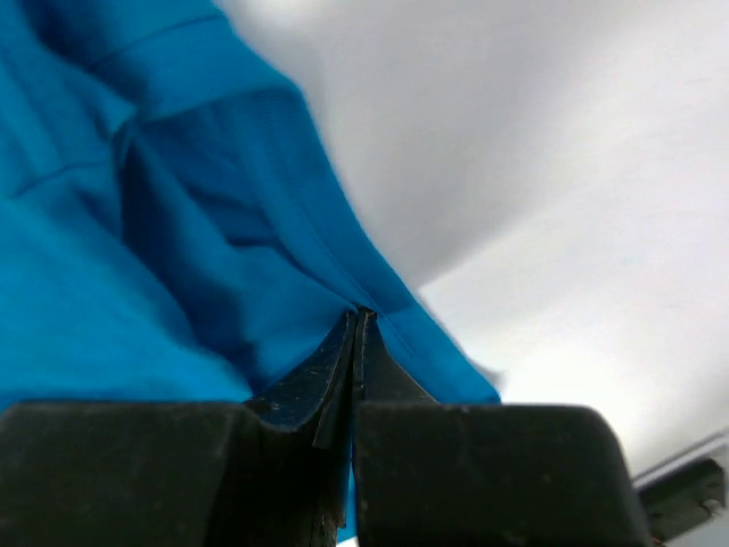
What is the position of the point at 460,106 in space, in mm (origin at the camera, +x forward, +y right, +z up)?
(127, 25, 47)

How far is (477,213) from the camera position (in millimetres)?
147

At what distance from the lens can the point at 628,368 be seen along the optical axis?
215mm

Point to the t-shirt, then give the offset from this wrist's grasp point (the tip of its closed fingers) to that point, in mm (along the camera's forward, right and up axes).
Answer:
(137, 228), offset (-24, -61, 30)

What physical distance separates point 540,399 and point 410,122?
0.491 feet

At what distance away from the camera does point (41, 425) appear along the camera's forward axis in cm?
3.3

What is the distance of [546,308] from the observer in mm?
179

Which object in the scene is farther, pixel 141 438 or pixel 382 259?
pixel 382 259

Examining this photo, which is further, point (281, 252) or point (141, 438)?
point (281, 252)

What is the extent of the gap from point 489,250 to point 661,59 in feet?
0.252

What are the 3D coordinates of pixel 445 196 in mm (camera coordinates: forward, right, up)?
(141, 23, 23)

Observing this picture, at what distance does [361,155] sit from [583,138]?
73 millimetres

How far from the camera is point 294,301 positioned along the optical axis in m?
0.146

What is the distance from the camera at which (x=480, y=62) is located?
12.1cm

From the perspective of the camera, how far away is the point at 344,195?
0.434ft

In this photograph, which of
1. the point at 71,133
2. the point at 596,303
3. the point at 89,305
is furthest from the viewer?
the point at 596,303

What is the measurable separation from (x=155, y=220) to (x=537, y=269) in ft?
0.425

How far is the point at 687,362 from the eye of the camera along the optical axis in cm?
22.5
